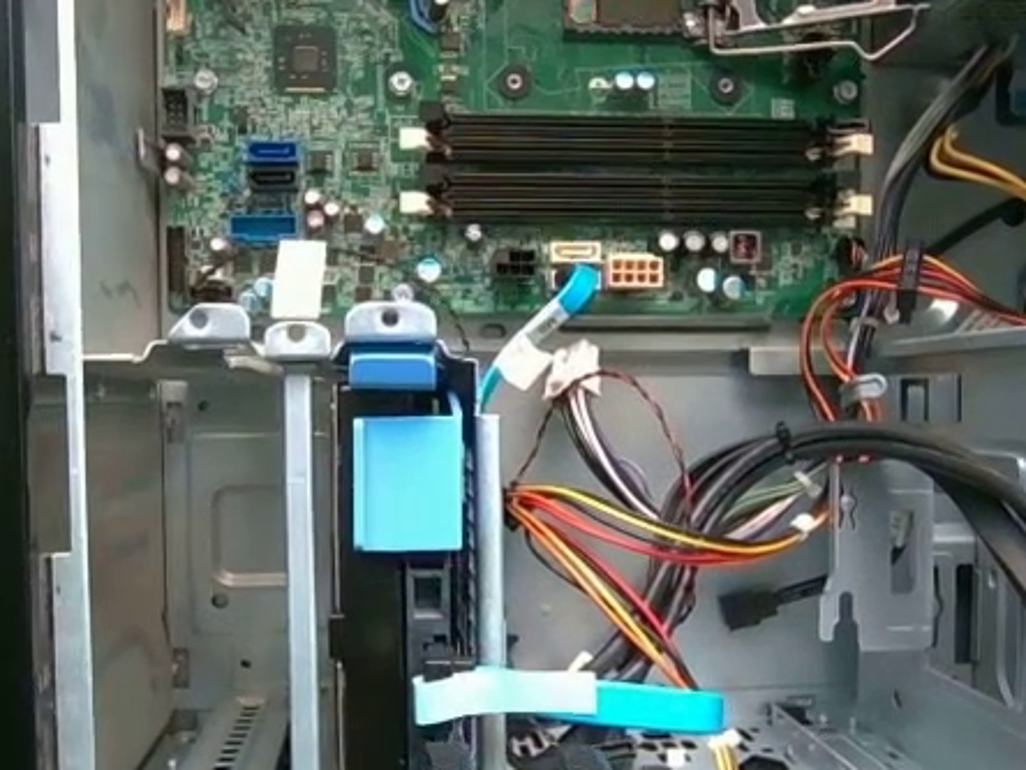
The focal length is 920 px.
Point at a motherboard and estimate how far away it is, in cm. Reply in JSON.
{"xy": [444, 72], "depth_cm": 31.7}
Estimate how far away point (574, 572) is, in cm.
27.1
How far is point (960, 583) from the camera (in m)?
0.340
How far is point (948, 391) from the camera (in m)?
0.283
